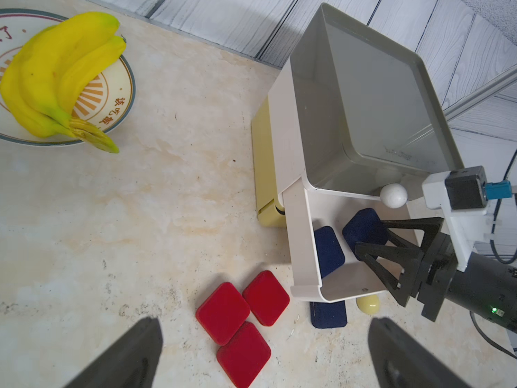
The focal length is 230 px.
Question: Checking alignment with the white knob located at [394, 192]: does the arm go left or right? Use a full sentence.
Answer: In the photo, the white knob located at [394, 192] is found to the right of the gripper.

Question: In the approach direction, what's the distance between the fingertips and the white knob located at [394, 192] in cm? Use a full sentence.
Answer: Along the gripper's pointing direction, the white knob located at [394, 192] lies ahead of the fingertips by 17.6 centimeters.

